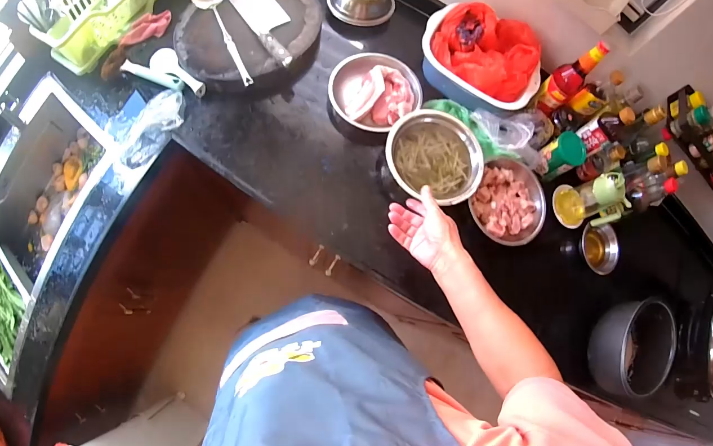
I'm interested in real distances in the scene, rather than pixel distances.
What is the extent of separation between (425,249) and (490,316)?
146mm

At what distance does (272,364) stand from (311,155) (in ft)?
1.341

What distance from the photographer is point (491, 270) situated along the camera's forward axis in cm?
68.0

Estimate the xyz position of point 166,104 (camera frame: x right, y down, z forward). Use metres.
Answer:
(-0.407, -0.238, 0.618)

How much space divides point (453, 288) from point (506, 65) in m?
0.476

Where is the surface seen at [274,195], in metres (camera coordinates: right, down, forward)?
(-0.153, -0.050, 0.634)

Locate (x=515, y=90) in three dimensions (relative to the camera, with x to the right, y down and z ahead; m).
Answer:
(0.326, -0.274, 0.626)

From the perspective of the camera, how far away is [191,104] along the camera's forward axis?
0.652 metres

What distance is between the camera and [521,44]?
2.044 ft

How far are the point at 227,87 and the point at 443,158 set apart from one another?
47.8 centimetres

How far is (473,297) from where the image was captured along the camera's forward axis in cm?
45.9

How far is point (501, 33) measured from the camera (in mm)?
660

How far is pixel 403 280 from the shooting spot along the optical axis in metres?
0.637

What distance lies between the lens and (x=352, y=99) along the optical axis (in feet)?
2.199

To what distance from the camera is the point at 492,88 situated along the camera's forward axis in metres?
0.618

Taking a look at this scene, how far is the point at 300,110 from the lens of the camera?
0.685 meters

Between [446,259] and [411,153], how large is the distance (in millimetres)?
250
